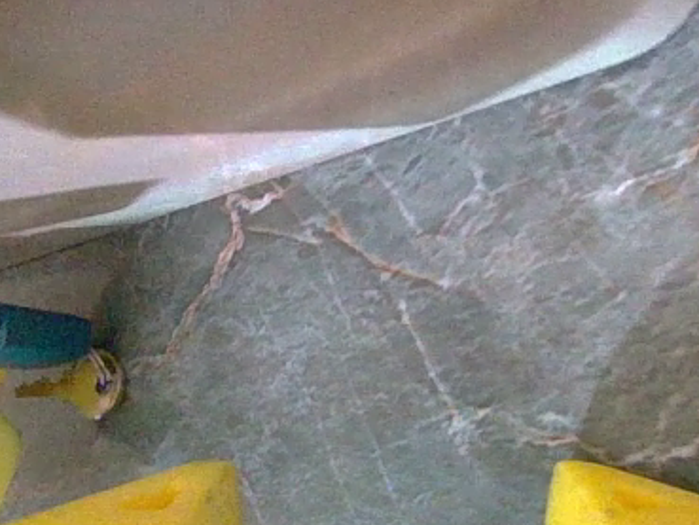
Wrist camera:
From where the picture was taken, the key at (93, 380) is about 6.3 in away.
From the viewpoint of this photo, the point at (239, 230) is 5.1 in away.
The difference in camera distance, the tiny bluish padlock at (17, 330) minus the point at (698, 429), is 2.6 in.
